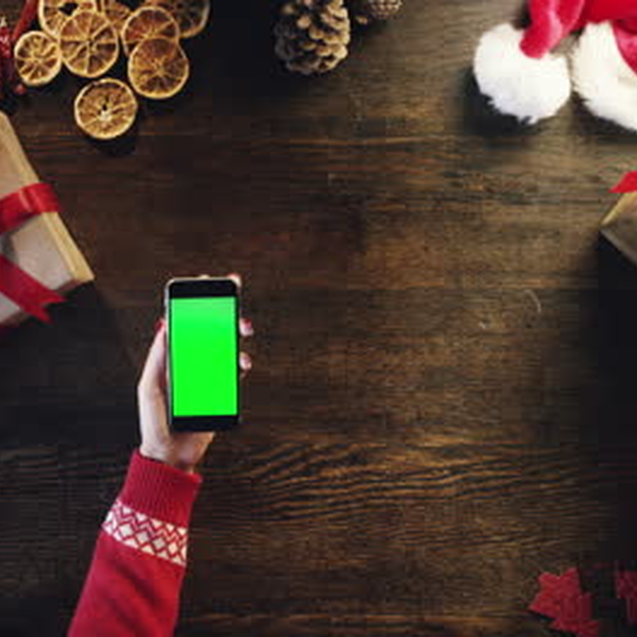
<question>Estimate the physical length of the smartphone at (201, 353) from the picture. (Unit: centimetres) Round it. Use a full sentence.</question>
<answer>The estimate for the length of the smartphone at (201, 353) is 14cm.</answer>
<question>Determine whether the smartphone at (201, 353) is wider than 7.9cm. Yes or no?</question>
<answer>No</answer>
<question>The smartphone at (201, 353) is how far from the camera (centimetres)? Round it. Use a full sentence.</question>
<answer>From the lens, the smartphone at (201, 353) is about 86cm away.</answer>
